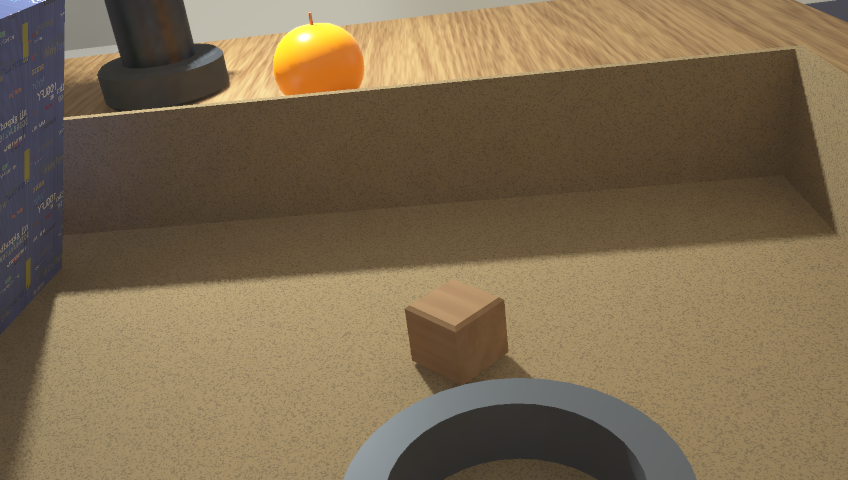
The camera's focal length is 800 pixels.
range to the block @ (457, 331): 11.9 inches.
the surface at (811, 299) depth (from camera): 13.4 inches.
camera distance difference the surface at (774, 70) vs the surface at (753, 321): 3.7 inches.
